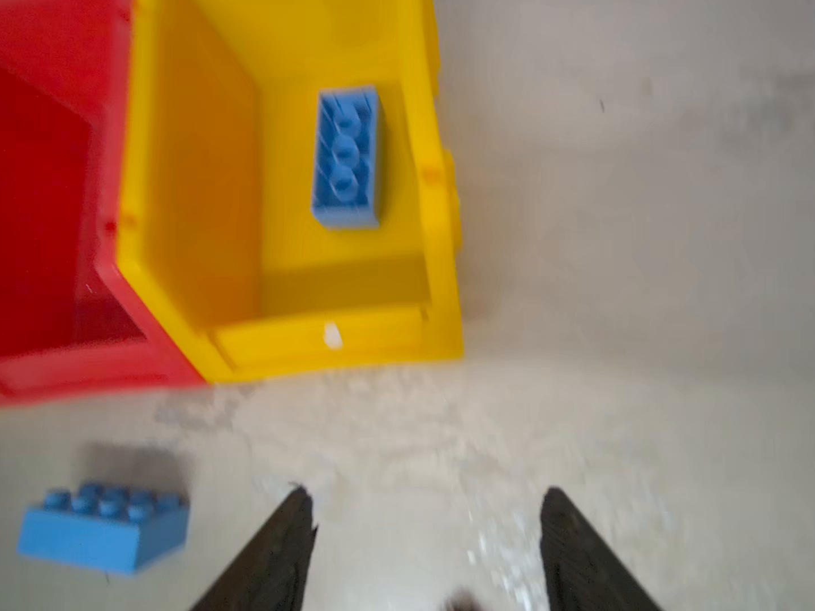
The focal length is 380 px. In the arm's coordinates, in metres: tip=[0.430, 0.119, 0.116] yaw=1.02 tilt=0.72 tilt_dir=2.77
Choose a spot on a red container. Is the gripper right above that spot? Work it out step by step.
Red container: pixel (5, 174)
Going straight down, the gripper lands at: (459, 464)
Offset right in the picture ≈ -0.234 m
Offset up in the picture ≈ 0.137 m
Picture right, in the arm's axes = (cos(yaw), sin(yaw)) = (cos(1.02), sin(1.02)) = (0.523, 0.852)
Picture up, in the arm's axes = (-sin(yaw), cos(yaw)) = (-0.852, 0.523)
Move = offset right × picture right + offset up × picture up = -0.234 × (0.523, 0.852) + 0.137 × (-0.852, 0.523) = (-0.239, -0.128) m
Goal = tip + move = (0.430, 0.119) + (-0.239, -0.128) = (0.191, -0.009) m
Length of the move = √((-0.239)² + (-0.128)²) = 0.271 m
Lined up (within 0.02 m)? 0.271 ≥ 0.02, so no
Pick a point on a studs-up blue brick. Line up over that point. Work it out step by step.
Studs-up blue brick: pixel (102, 533)
Going straight down, the gripper lands at: (459, 464)
Offset right in the picture ≈ -0.165 m
Offset up in the picture ≈ -0.029 m
Picture right, in the arm's axes = (cos(yaw), sin(yaw)) = (cos(1.02), sin(1.02)) = (0.523, 0.852)
Picture up, in the arm's axes = (-sin(yaw), cos(yaw)) = (-0.852, 0.523)
Move = offset right × picture right + offset up × picture up = -0.165 × (0.523, 0.852) + (-0.029) × (-0.852, 0.523) = (-0.062, -0.156) m
Goal = tip + move = (0.430, 0.119) + (-0.062, -0.156) = (0.368, -0.037) m
Length of the move = √((-0.062)² + (-0.156)²) = 0.168 m
Lined up before moving (within 0.02 m)? 0.168 ≥ 0.02, so no
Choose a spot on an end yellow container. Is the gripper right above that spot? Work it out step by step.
End yellow container: pixel (330, 335)
Going straight down, the gripper lands at: (459, 464)
Offset right in the picture ≈ -0.050 m
Offset up in the picture ≈ 0.054 m
Picture right, in the arm's axes = (cos(yaw), sin(yaw)) = (cos(1.02), sin(1.02)) = (0.523, 0.852)
Picture up, in the arm's axes = (-sin(yaw), cos(yaw)) = (-0.852, 0.523)
Move = offset right × picture right + offset up × picture up = -0.050 × (0.523, 0.852) + 0.054 × (-0.852, 0.523) = (-0.072, -0.014) m
Goal = tip + move = (0.430, 0.119) + (-0.072, -0.014) = (0.358, 0.105) m
Length of the move = √((-0.072)² + (-0.014)²) = 0.073 m
Lined up (within 0.02 m)? 0.073 ≥ 0.02, so no
